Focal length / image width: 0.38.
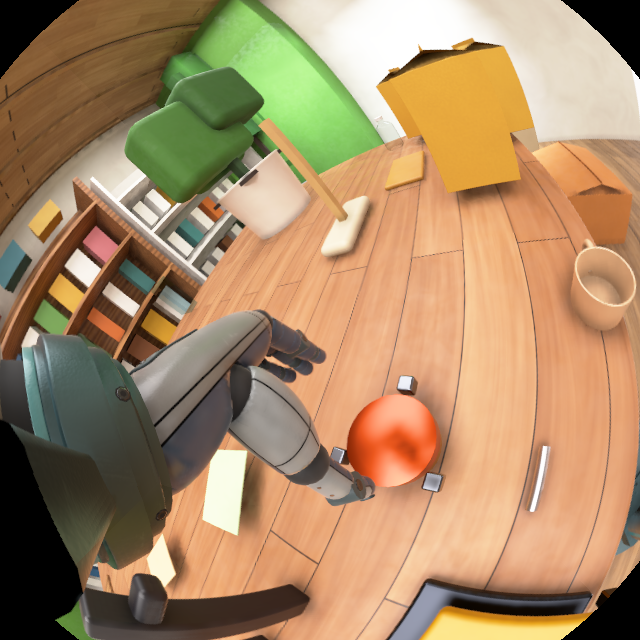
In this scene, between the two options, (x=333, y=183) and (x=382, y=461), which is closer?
(x=382, y=461)

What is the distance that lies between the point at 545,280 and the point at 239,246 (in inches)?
61.71

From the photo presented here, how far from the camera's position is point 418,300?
0.395 metres

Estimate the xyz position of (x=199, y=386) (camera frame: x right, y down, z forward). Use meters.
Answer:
(-0.034, 0.019, 0.061)

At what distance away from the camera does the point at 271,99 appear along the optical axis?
171.9 cm

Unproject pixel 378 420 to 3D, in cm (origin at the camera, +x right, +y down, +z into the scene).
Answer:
(6.7, 11.5, 25.5)

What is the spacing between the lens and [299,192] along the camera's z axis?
1049 mm

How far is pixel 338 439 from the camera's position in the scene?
1.107ft

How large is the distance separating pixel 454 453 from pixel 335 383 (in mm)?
228

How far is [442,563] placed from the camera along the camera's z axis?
14.6cm

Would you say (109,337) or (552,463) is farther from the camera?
(109,337)

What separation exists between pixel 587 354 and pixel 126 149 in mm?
1439

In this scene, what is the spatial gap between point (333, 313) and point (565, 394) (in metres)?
0.445

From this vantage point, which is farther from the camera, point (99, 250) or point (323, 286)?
point (99, 250)

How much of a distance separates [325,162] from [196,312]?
2.147 m

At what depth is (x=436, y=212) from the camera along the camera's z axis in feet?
1.614

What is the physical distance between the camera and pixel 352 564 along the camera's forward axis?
0.650ft

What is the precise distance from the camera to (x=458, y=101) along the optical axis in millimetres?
251

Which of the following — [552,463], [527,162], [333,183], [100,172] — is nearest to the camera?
[552,463]

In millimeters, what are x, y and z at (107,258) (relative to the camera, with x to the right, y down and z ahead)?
(-1782, -516, 1424)

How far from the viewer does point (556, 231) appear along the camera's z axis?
26.2cm

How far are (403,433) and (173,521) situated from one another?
0.694m

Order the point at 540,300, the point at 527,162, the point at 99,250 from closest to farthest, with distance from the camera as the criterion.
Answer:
the point at 540,300 < the point at 527,162 < the point at 99,250
